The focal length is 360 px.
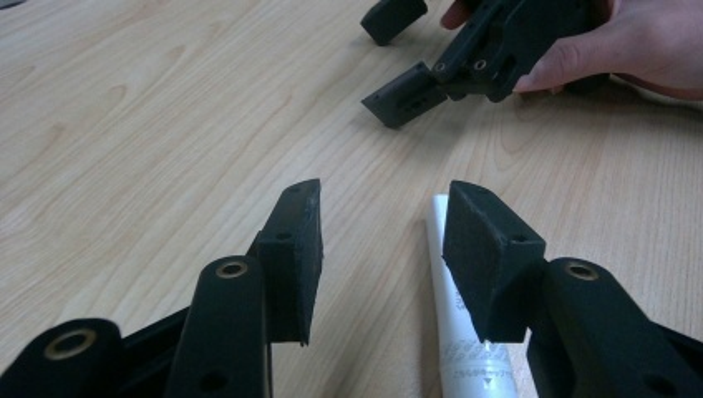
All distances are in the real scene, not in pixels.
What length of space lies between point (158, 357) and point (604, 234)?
19.0 cm

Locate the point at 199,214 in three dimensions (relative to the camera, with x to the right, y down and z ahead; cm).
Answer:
(-7.3, 0.7, 17.2)

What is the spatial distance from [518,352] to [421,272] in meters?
0.05

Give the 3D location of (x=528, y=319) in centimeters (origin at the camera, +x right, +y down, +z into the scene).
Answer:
(3.8, 2.6, 7.8)

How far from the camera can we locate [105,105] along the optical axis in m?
0.21

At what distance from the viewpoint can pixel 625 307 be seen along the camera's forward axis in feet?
0.20

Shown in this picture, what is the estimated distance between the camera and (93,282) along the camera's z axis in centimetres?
15.2

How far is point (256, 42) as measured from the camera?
253mm

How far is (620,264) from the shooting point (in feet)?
0.54

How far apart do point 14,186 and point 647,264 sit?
0.31 metres

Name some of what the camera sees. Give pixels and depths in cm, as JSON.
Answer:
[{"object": "white tube", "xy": [463, 349], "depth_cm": 12.0}]

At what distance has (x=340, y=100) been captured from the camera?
0.22 meters

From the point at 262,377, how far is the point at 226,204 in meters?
0.14

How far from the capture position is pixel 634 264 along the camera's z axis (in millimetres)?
163

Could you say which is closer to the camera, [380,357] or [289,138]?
[380,357]

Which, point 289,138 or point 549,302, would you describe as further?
point 289,138

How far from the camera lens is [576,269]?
71mm

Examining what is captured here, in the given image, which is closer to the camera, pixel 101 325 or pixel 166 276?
pixel 101 325
